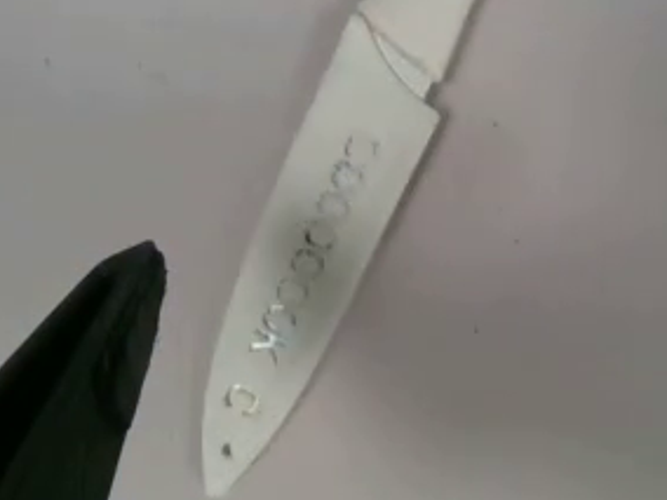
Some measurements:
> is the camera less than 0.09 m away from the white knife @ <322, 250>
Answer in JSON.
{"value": false}
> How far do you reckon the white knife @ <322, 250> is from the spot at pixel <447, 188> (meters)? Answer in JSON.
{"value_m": 0.032}
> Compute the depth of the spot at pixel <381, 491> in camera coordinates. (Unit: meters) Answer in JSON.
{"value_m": 0.184}
